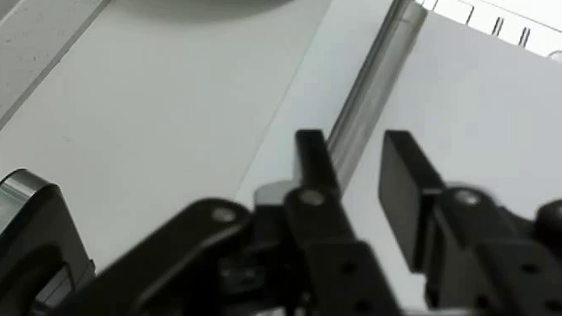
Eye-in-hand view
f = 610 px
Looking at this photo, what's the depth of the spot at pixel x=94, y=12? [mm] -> 881 mm
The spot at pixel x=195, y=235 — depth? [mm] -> 113 mm
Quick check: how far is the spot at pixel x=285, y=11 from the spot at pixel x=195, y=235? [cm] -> 85.9 cm
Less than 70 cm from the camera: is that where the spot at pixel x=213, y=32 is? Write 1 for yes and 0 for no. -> 0
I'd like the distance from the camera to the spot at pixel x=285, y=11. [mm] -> 937 mm
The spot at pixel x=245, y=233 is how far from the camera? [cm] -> 11.9 cm
